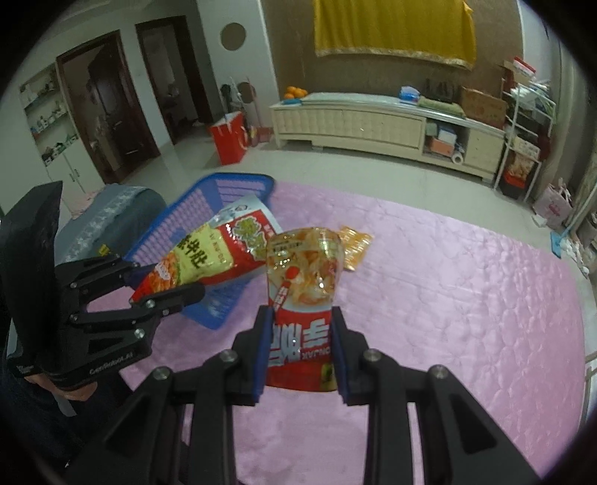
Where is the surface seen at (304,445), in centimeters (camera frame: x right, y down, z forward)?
(0.6, 20.9, 18.5)

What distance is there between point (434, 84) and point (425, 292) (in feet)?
4.67

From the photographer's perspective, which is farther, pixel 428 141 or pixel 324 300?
pixel 428 141

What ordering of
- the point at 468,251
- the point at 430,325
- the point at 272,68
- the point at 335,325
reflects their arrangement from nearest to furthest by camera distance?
1. the point at 335,325
2. the point at 430,325
3. the point at 468,251
4. the point at 272,68

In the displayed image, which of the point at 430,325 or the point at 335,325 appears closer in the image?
the point at 335,325

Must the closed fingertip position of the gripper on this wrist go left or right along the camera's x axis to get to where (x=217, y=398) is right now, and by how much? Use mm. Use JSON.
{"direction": "left", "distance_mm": 25}

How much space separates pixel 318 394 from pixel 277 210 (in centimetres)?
32.8

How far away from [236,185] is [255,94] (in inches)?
64.38

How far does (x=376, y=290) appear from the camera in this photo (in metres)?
0.30

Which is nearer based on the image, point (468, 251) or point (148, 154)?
point (468, 251)

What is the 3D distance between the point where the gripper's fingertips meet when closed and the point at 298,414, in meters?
0.16

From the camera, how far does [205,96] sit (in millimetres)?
2244

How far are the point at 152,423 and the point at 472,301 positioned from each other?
36.5 cm

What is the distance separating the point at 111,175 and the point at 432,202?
3388mm

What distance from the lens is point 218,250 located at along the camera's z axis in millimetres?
179

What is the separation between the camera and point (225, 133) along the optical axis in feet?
4.22

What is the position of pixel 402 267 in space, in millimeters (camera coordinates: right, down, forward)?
(155, 20, 317)

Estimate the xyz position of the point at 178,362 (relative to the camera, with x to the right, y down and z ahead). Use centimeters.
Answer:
(-16.7, 15.1, 26.0)

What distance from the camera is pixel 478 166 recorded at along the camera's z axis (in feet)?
3.20

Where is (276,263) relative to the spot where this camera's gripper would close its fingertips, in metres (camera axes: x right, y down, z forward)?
(-0.014, -0.031, 0.001)

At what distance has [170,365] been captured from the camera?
0.26 m

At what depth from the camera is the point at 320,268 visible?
124mm

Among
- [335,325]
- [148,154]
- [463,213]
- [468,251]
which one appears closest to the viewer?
[335,325]

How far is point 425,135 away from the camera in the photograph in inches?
42.00

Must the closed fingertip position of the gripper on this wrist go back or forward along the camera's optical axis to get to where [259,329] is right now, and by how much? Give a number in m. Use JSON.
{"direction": "back", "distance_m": 0.034}

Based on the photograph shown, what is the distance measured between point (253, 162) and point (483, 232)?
4.622 ft

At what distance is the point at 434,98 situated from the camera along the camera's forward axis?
993mm
